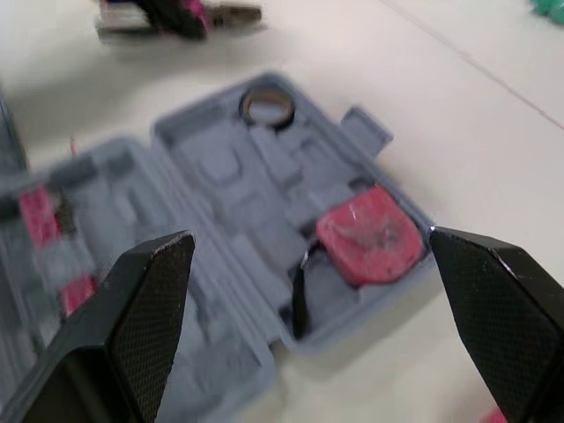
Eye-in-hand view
Input: So which is further, the surface at 382,344 or the surface at 182,181? Format: JSON
Output: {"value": "surface at 182,181"}
Input: Is the surface at 236,113 or the surface at 380,231 the nearer one? Format: JSON
Output: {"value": "surface at 380,231"}
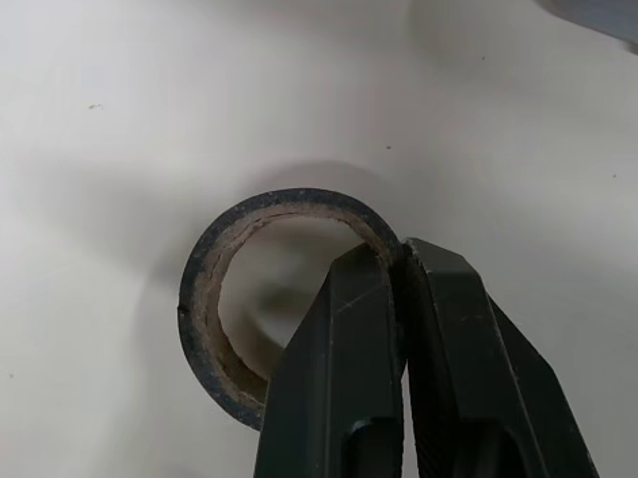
Input: So which is further, the surface at 457,313 or the surface at 432,11? Format: JSON
Output: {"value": "surface at 432,11"}
